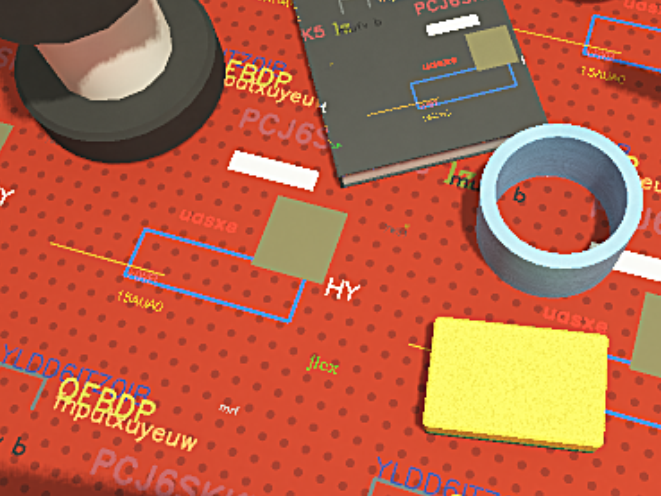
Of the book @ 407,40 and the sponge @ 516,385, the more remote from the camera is the book.
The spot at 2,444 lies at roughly 0.479 metres from the camera.
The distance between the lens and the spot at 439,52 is 0.535 metres.
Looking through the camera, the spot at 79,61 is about 0.492 metres away.
